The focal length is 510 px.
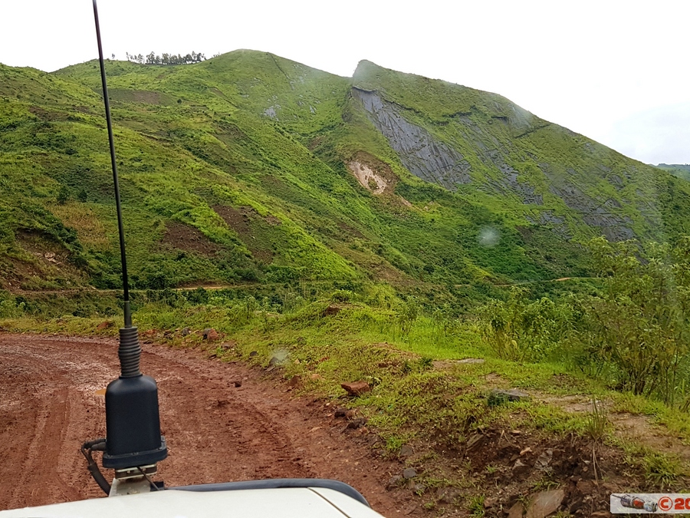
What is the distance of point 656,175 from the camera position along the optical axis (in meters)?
73.6

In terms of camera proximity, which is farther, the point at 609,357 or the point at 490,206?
the point at 490,206

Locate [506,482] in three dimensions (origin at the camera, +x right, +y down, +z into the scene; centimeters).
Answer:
(125, 173, 383)

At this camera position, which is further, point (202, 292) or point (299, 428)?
point (202, 292)

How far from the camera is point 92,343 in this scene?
42.3 ft

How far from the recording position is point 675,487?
3104mm

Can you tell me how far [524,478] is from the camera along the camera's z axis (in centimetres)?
375

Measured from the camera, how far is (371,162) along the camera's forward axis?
7292cm

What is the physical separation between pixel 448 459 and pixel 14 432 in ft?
16.8

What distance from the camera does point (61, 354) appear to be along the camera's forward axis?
1139 centimetres

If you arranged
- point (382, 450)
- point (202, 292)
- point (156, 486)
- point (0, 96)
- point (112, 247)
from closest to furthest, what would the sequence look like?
point (156, 486), point (382, 450), point (202, 292), point (112, 247), point (0, 96)

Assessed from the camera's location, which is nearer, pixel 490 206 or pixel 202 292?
pixel 202 292

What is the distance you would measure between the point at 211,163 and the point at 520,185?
47.2 meters

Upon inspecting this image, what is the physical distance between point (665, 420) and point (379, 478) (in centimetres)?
246

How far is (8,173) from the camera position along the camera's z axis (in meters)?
35.7

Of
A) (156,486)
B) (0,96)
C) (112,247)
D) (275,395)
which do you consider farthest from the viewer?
(0,96)

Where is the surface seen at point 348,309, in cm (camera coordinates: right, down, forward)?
(9, 114, 1145)

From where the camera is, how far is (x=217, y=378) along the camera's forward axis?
8698 millimetres

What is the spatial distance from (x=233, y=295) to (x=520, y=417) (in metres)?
25.4

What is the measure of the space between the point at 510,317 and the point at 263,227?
32.2 metres

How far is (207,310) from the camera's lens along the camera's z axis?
576 inches

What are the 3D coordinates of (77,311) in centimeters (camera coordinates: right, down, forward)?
(-1205, 239, 2395)

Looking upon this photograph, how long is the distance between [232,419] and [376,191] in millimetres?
64087
